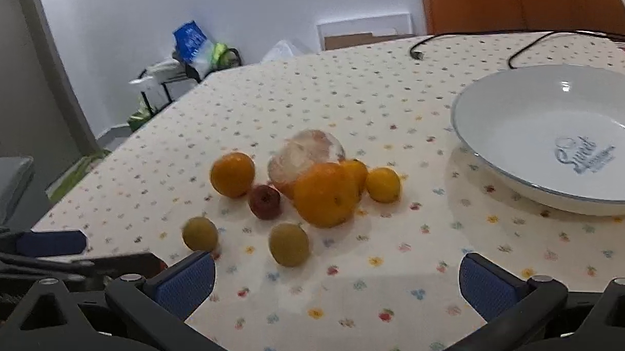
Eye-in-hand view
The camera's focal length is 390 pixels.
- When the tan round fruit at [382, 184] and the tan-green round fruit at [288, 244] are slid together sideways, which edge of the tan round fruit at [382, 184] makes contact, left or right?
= left
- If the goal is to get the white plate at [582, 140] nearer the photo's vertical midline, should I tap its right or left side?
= right
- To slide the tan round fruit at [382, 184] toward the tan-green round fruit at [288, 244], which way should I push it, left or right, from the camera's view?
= left
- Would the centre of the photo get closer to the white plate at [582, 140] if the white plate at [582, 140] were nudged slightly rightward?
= no
